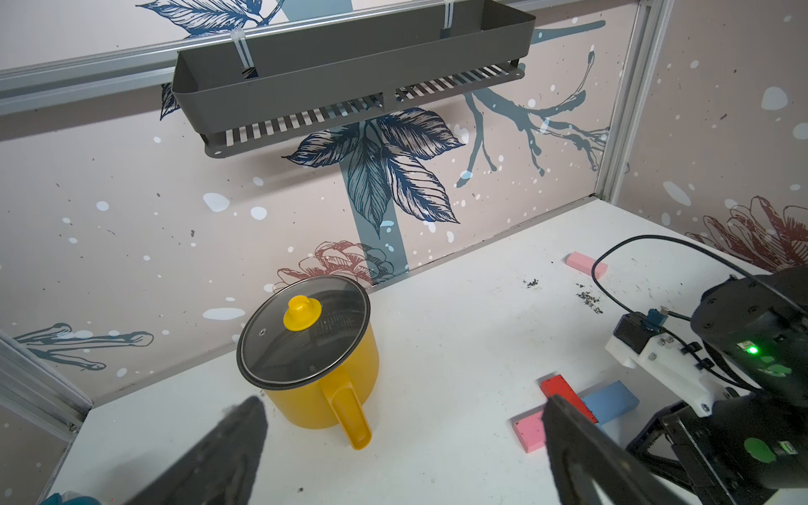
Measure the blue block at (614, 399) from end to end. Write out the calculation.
Physical size ≈ 5.6 cm
Opposite edges: (591, 412), (630, 392)
Size in the image = sqrt((630 - 591)^2 + (412 - 392)^2) = 44 px
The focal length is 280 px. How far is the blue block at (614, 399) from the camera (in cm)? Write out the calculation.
Distance from the camera = focal length * physical size / size in the image = 280 * 5.6 / 44 = 35.6 cm
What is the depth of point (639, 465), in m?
0.066
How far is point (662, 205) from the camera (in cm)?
65.4
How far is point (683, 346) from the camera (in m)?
0.267
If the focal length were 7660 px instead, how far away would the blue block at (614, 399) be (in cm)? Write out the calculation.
Distance from the camera = focal length * physical size / size in the image = 7660 * 5.6 / 44 = 974.9 cm
